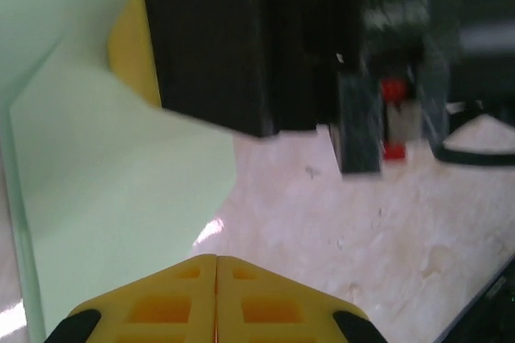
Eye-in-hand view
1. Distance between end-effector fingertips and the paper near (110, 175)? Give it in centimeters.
6.6 centimeters
